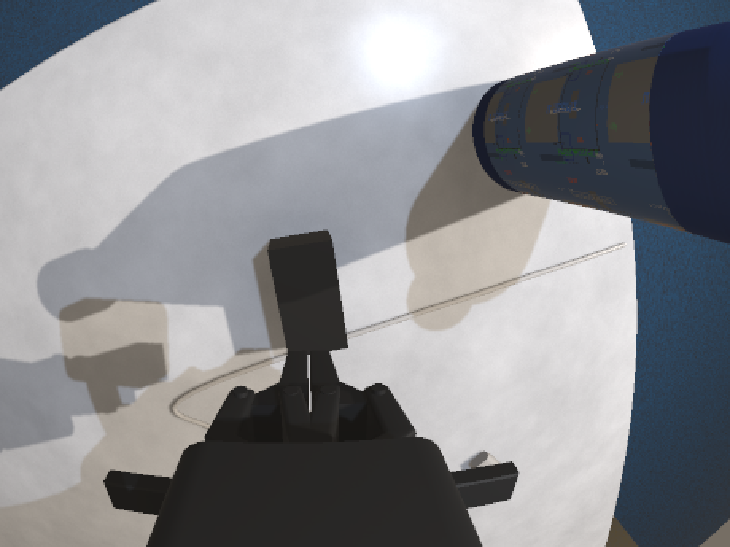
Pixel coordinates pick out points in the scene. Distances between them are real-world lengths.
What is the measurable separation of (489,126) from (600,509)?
415 mm

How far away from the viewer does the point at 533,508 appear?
0.317 metres

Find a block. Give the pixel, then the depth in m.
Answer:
[307,291], 0.193 m

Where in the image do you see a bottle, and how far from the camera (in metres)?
(668, 134), 0.086 metres

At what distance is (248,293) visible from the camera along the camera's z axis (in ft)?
0.709

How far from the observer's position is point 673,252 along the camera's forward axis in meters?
1.349

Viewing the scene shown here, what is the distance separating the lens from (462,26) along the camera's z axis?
194mm

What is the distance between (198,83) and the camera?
0.180 metres

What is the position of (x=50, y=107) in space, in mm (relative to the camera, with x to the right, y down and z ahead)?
(-173, -91, 166)

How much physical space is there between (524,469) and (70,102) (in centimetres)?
40.8

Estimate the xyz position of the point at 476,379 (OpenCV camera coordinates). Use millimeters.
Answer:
(74, 69, 258)

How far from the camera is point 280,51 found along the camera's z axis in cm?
18.3

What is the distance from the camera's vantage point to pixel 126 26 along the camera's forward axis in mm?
163

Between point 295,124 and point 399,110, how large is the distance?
2.19 inches

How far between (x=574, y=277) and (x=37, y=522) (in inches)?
19.49

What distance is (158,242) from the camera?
199mm
